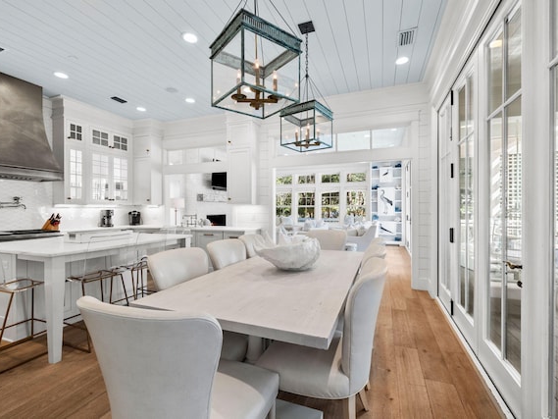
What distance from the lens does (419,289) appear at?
4.10m

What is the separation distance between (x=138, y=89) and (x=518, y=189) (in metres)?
4.68

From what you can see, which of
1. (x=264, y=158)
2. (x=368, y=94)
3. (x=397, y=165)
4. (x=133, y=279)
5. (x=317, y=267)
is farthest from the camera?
(x=397, y=165)

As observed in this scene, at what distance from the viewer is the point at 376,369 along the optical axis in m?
2.13

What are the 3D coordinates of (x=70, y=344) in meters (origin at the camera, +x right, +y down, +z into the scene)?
(-1.82, 1.18, 2.55)

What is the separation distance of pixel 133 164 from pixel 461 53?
569 centimetres

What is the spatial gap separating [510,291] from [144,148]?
6.04m

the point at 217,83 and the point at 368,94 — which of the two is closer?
the point at 217,83

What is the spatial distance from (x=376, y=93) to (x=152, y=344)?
177 inches

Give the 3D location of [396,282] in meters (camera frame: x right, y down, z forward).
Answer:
(1.91, 1.17, 4.62)

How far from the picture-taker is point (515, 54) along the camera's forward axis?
5.54ft

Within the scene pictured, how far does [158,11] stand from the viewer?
260 cm

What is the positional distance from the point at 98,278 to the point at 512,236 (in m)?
3.18

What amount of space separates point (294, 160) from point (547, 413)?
4.15 meters

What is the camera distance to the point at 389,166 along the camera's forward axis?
9.65 meters

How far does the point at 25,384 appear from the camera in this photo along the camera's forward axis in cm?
200

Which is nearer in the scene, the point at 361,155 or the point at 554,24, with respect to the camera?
the point at 554,24

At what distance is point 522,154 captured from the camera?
1474mm

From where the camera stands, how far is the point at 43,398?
6.06ft

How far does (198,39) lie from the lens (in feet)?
9.99

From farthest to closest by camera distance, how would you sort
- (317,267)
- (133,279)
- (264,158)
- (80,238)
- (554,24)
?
(264,158)
(133,279)
(80,238)
(317,267)
(554,24)

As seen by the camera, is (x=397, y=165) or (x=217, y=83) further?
(x=397, y=165)

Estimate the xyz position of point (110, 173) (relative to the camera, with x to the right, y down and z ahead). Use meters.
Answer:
(-3.17, -0.68, 5.48)
